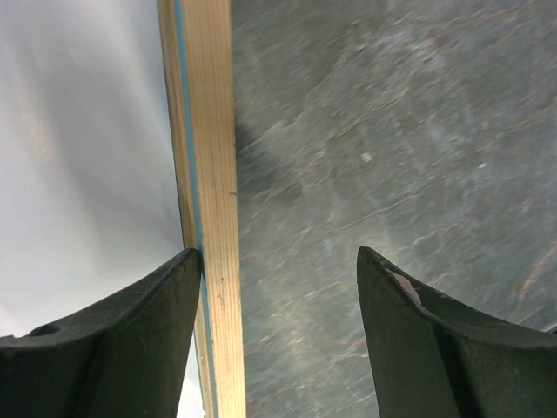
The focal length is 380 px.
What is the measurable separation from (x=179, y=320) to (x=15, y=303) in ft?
0.24

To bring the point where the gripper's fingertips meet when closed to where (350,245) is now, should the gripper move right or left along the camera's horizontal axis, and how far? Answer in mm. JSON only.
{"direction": "right", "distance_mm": 38}

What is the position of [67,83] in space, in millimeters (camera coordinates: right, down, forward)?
(-66, -39, 117)

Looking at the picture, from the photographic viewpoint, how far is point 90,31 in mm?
113

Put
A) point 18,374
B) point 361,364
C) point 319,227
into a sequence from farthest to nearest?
1. point 361,364
2. point 319,227
3. point 18,374

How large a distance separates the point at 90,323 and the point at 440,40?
16.9 cm

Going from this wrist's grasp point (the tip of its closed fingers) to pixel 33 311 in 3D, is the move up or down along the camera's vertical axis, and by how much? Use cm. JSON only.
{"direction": "down", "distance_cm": 2.0}

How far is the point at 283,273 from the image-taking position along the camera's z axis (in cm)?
18.6

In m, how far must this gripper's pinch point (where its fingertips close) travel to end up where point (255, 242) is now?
0.03

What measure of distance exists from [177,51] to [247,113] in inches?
1.49

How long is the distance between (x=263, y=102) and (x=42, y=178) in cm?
8.2

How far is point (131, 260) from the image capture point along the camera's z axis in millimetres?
150

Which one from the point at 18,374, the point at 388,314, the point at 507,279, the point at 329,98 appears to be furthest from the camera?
the point at 507,279

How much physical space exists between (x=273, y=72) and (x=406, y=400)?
11.5 cm

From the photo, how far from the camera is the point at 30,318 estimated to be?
0.15 m

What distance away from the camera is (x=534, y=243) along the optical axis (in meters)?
0.26

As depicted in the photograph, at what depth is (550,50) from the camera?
0.621 feet

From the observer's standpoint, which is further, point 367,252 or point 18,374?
point 367,252

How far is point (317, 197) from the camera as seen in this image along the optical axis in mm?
174

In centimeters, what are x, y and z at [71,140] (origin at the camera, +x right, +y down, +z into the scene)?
(-6.8, -2.3, 12.5)

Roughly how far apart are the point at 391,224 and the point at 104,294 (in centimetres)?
14.2

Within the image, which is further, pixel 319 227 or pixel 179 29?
pixel 319 227

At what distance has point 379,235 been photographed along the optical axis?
200mm

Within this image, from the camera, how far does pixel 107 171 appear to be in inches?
5.23

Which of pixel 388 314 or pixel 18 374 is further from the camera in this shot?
pixel 388 314

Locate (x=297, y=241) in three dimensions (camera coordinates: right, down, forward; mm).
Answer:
(9, 16, 180)

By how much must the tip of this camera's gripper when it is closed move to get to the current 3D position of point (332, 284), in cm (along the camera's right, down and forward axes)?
(2.9, 2.1, 5.3)
